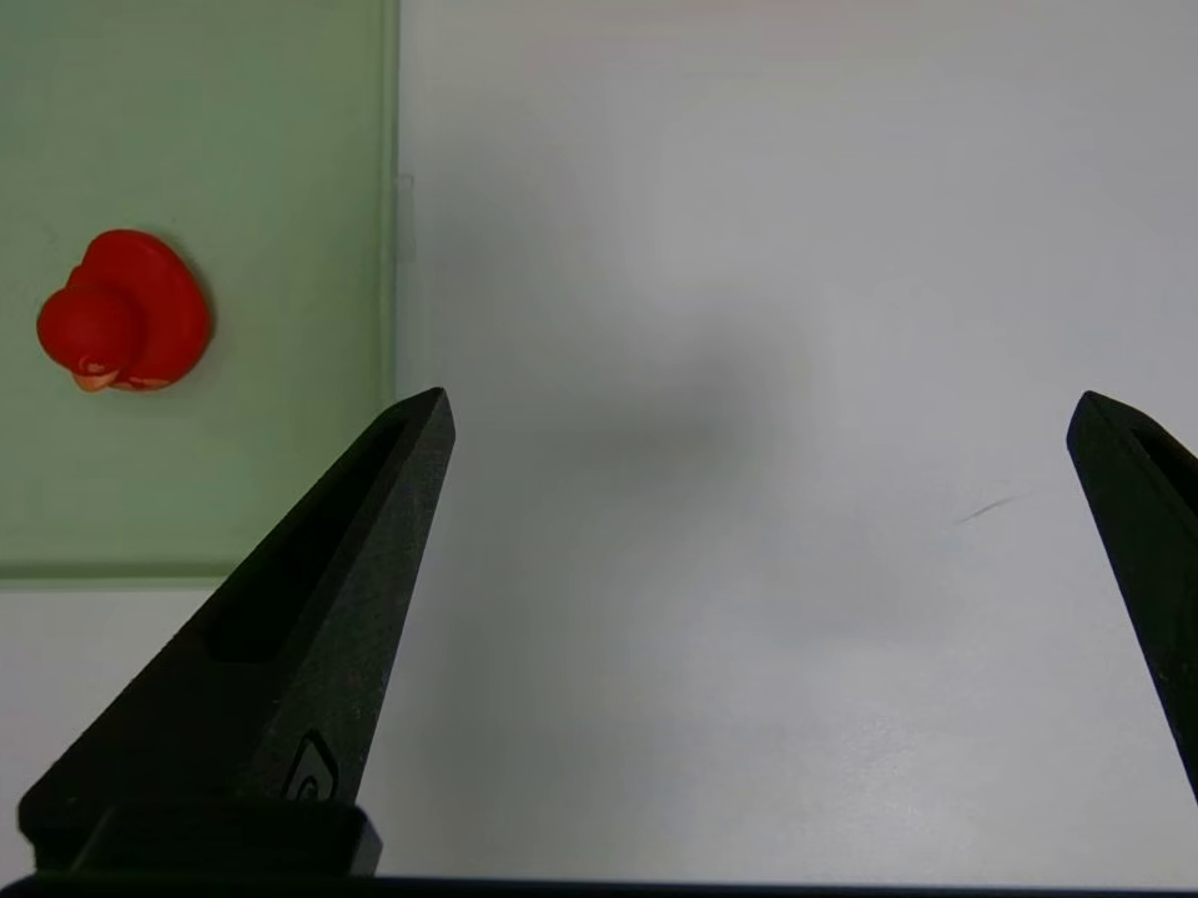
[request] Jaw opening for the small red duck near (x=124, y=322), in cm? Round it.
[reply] Roughly 5cm
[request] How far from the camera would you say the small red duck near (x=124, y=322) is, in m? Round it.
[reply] Roughly 0.24m
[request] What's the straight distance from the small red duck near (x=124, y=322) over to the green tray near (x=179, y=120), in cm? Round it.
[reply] Roughly 9cm
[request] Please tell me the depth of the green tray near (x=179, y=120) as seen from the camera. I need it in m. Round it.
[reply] Roughly 0.28m
